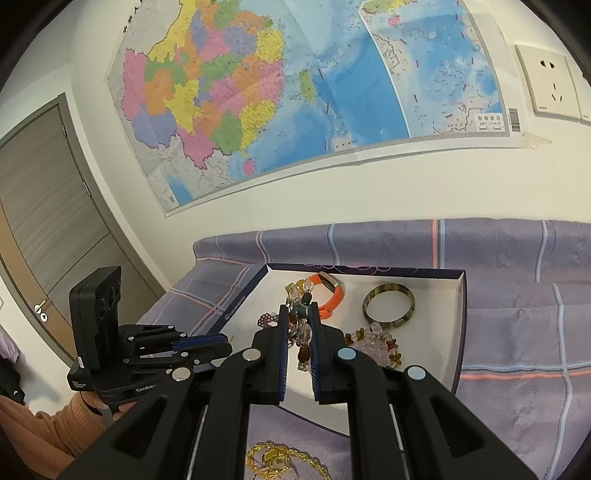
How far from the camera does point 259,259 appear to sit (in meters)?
0.490

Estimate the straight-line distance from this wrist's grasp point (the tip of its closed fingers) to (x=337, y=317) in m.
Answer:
0.146

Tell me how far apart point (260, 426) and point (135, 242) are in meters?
1.467

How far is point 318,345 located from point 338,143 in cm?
27.4

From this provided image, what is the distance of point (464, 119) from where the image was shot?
169 mm

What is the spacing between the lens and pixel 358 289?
0.281 meters

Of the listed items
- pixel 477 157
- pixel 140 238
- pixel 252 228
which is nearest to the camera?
pixel 477 157

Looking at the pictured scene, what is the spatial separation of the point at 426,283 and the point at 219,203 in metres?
0.458

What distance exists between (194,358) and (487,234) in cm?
36.2

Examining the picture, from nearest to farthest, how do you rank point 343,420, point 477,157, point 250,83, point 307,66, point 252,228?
point 343,420
point 477,157
point 307,66
point 250,83
point 252,228

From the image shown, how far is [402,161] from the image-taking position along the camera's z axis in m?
0.249

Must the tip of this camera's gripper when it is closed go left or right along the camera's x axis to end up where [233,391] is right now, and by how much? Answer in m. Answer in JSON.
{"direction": "left", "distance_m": 0.019}

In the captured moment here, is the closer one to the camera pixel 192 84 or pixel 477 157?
pixel 477 157

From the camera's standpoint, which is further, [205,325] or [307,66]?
[205,325]

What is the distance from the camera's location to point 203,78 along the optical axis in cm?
28.9

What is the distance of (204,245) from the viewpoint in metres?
0.617

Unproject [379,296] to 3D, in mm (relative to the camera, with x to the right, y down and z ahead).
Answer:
(100, 50, 259)

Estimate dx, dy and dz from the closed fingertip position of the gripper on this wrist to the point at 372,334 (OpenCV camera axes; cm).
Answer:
(7.3, 4.1, 7.4)

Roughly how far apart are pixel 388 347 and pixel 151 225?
106.6 centimetres

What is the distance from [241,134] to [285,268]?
0.243 metres

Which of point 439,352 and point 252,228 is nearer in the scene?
point 439,352

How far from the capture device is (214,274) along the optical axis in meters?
0.485

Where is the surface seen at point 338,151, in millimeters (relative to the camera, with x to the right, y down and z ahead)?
(57, -143, 286)

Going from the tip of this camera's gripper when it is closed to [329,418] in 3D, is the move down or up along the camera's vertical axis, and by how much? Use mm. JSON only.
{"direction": "down", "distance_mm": 113}

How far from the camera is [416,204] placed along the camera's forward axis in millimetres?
273

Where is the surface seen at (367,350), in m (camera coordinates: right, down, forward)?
(0.066, 0.089, 0.192)

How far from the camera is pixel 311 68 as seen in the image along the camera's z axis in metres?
0.218
